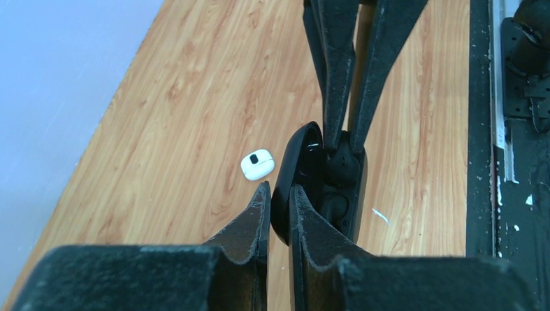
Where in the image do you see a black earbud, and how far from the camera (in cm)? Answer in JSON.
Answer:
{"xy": [342, 167], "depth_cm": 14.5}

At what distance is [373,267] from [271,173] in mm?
472

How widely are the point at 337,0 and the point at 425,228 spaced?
0.393 m

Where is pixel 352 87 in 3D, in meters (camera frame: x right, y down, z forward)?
(0.033, -0.029, 0.127)

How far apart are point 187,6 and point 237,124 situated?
39.1 cm

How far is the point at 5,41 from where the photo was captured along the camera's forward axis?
0.487 m

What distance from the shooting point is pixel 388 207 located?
436 millimetres

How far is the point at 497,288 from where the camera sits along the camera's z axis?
1.26 inches

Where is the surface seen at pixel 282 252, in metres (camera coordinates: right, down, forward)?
(0.002, 0.027, 0.084)

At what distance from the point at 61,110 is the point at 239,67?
13.67 inches

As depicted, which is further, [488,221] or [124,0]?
[124,0]

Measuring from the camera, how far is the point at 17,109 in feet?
1.683

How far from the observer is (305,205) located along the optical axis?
0.370 ft

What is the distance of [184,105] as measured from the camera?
2.029ft

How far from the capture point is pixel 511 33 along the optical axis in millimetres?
495

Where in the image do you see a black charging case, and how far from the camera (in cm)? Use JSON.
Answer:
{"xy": [300, 167], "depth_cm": 14.5}

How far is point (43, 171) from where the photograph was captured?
1.854 feet

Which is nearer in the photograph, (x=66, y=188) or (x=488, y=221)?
(x=488, y=221)

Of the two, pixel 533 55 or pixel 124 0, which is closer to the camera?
pixel 533 55
